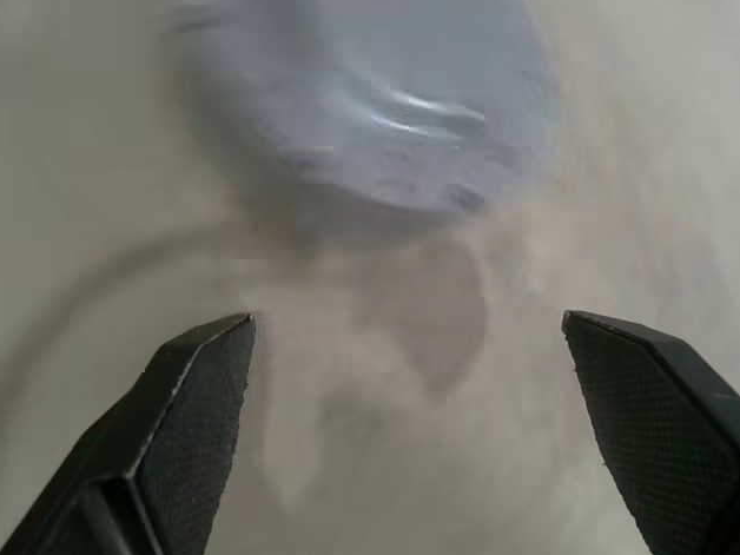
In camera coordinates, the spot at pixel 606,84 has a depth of 19.1 centimetres.
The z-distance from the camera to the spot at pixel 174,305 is 10.1 centimetres.
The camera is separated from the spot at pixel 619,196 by 17.7 centimetres.
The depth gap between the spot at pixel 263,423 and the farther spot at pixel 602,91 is 8.5 centimetres.
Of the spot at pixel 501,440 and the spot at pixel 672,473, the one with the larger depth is the spot at pixel 501,440.
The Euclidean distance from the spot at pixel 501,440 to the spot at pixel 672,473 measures 6.3 centimetres.
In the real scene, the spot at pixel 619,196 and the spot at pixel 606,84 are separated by 5.1 centimetres, point to point.
